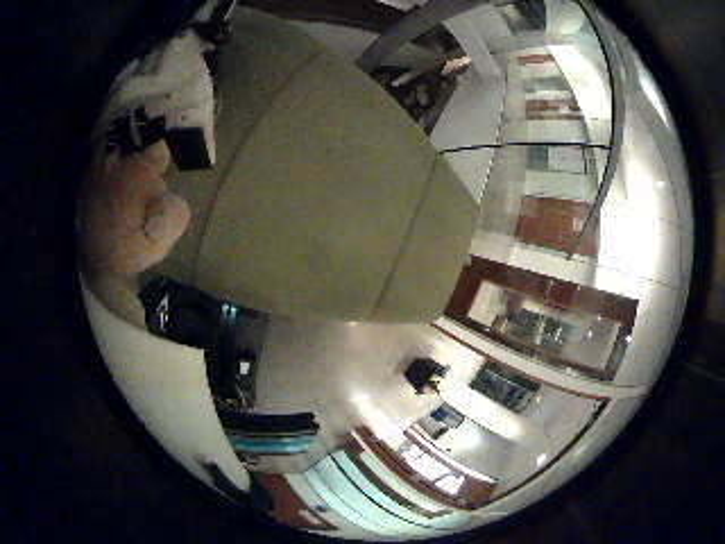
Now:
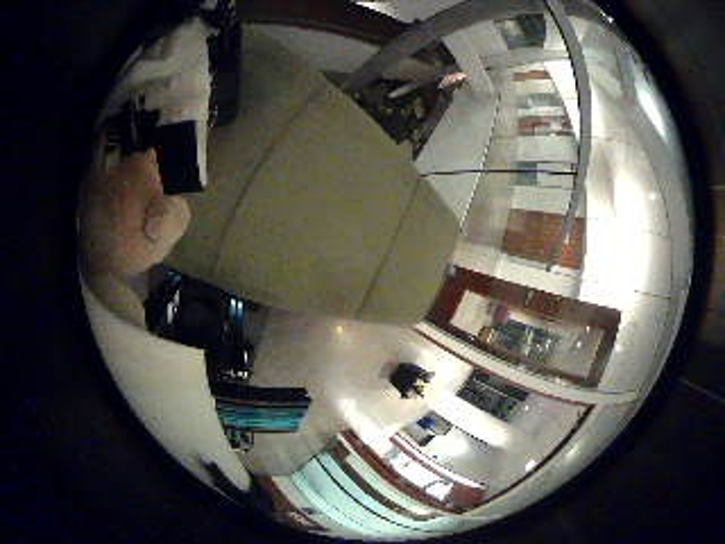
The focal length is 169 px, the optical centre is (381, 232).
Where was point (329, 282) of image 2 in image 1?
[338, 280]
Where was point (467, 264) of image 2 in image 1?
[482, 252]
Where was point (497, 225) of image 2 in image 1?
[510, 212]
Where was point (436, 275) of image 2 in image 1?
[456, 267]
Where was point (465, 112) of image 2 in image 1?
[471, 96]
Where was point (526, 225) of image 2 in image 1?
[539, 212]
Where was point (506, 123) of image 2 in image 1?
[513, 108]
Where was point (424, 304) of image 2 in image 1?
[444, 300]
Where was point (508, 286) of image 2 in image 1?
[523, 275]
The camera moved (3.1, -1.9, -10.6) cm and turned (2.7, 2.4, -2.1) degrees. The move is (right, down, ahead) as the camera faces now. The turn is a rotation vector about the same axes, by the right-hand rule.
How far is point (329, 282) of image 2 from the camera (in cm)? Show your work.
Same point in image 1: (338, 280)
Lens distortion: small
Corrected for the turn = (338, 280) rotated by (-2.7, -2.4, 2.1) degrees = (328, 288)
Parallax in y = 288 - 282 = 6 px, too small to triangulate
Estimated depth ≈ 58.5 cm
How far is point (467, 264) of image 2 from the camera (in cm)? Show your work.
Same point in image 1: (482, 252)
Lens distortion: too large to triangulate
Estimated depth ≈ 195.0 cm
